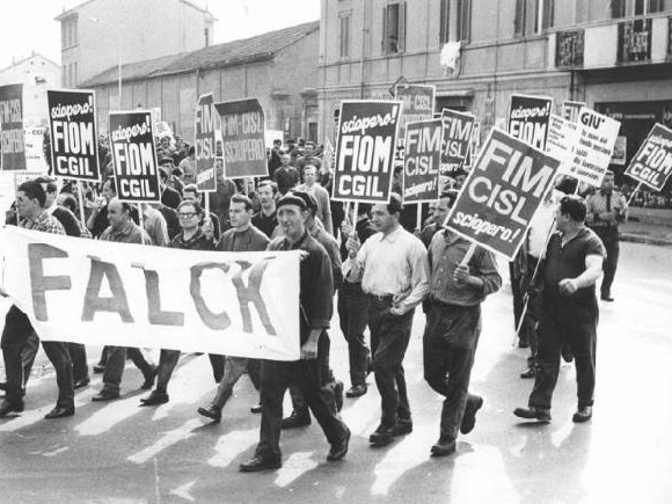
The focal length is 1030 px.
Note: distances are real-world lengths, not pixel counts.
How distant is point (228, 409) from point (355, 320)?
4.31 ft

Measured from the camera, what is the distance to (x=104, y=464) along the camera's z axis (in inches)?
266

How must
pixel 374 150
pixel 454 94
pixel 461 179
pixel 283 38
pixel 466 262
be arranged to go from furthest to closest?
1. pixel 283 38
2. pixel 454 94
3. pixel 461 179
4. pixel 374 150
5. pixel 466 262

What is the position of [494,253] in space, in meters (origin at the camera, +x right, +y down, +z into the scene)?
(1.09, 0.01, 7.11)

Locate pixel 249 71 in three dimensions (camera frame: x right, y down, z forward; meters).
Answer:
(-4.16, -8.71, 49.56)

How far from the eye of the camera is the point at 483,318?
12455 mm

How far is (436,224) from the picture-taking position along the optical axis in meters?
9.75

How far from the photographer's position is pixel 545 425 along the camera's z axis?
785cm

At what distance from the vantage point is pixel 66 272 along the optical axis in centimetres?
743

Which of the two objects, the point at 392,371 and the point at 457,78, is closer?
the point at 392,371

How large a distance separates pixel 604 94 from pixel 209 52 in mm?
34721

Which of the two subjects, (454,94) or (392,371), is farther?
(454,94)

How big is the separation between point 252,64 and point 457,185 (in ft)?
120

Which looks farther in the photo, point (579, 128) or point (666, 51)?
point (666, 51)

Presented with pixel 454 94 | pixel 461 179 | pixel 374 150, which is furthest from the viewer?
pixel 454 94

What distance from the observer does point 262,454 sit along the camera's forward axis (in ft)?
22.0

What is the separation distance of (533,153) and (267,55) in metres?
41.3

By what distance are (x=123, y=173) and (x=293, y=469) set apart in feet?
14.4

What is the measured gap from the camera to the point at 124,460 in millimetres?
6866

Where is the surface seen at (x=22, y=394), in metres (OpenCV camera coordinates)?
(-2.45, 1.11, 8.04)

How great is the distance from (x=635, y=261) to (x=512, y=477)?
12.8 meters

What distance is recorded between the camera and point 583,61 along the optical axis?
86.3ft

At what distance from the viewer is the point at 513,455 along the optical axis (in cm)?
709
